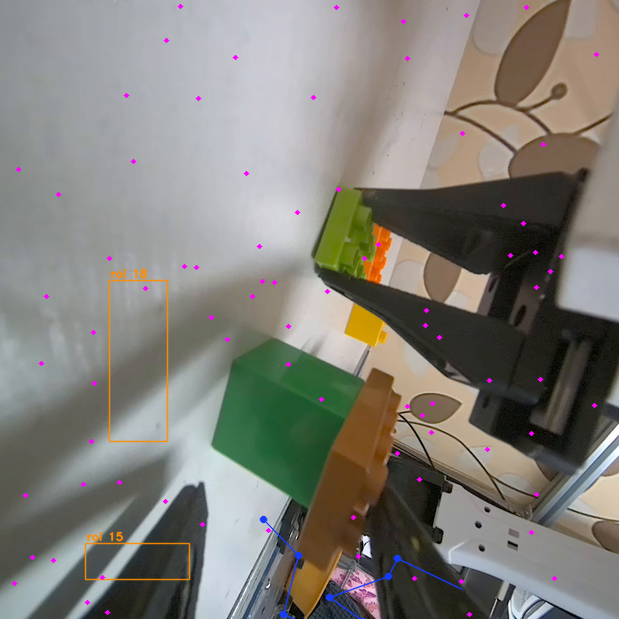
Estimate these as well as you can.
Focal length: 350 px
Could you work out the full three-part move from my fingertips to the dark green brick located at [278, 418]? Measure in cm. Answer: Should be 0.4 centimetres to the left, 1.3 centimetres up and 1.7 centimetres forward.
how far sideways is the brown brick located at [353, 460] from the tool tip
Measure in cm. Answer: Just about 1.4 centimetres to the right.
